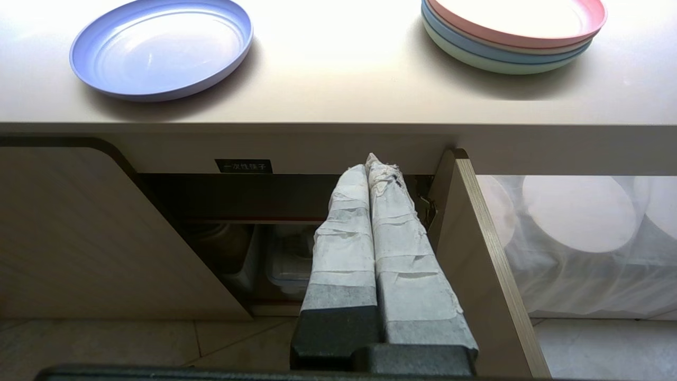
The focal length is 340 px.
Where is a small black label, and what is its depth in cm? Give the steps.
Pixel: (243, 165)
Edges: (217, 166), (271, 166)
Span in the image = 271 - 217 = 54 px
True span ≈ 6.4 cm
Distance from the camera = focal length × true span / span in the image = 340 × 6.4 / 54 = 40.3 cm
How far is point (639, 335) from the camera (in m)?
1.047
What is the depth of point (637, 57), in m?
0.390
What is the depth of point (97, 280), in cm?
73.8
